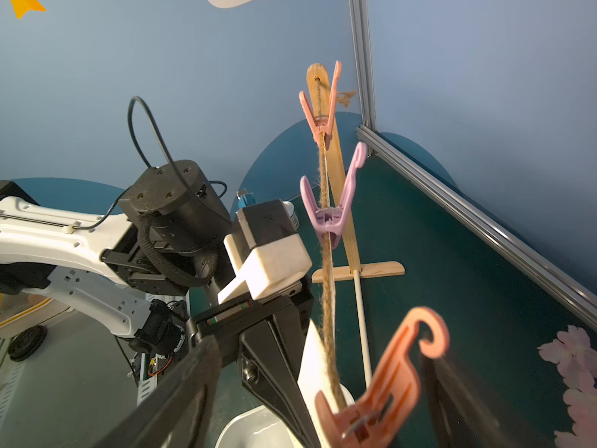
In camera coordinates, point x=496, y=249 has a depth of 0.514 m.
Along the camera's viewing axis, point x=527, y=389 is 0.407 m out.
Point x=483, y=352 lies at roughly 0.454 m from the camera.
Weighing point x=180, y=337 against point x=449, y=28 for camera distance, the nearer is point x=449, y=28.
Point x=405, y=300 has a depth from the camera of 0.548 m.
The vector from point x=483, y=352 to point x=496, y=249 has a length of 0.198 m.
